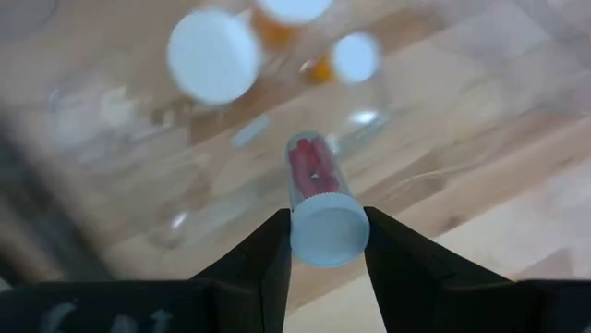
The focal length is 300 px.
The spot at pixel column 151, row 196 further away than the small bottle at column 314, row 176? Yes.
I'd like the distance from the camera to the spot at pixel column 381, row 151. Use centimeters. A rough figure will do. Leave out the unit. 26
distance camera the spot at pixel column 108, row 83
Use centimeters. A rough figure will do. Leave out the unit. 21
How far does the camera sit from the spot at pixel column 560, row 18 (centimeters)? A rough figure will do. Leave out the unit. 26
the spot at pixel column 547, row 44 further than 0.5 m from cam No.
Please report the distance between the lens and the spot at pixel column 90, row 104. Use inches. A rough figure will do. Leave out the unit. 8
